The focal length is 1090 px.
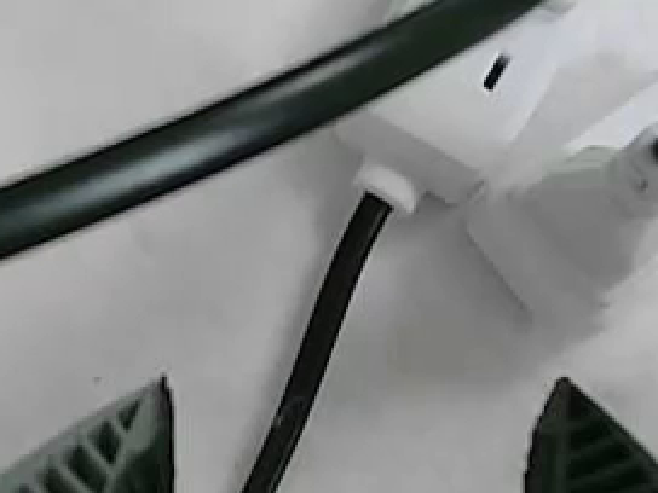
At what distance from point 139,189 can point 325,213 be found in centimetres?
11.9

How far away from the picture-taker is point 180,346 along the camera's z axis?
0.640ft

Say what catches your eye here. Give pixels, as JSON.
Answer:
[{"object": "thick cord", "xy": [185, 151]}, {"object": "thin cord", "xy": [293, 416]}]

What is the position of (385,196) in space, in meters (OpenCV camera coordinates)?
(0.010, -0.009, 0.196)

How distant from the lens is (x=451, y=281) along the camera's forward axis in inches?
8.02

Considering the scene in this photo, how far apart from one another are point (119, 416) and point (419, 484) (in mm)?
87

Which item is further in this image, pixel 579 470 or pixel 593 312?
pixel 593 312

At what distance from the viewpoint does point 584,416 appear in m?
0.123

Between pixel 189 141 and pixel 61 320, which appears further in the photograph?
pixel 61 320

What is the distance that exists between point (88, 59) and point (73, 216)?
130mm

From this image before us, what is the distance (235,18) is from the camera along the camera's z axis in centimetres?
21.2

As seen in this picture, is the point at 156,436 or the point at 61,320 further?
the point at 61,320

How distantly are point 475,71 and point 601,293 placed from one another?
1.73 inches

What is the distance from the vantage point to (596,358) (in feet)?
0.666

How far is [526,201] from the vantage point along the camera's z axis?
0.185 meters

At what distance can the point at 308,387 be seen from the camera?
0.193 m

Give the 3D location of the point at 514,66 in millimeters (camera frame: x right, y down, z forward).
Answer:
(32, -32, 195)

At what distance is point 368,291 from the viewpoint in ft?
0.661
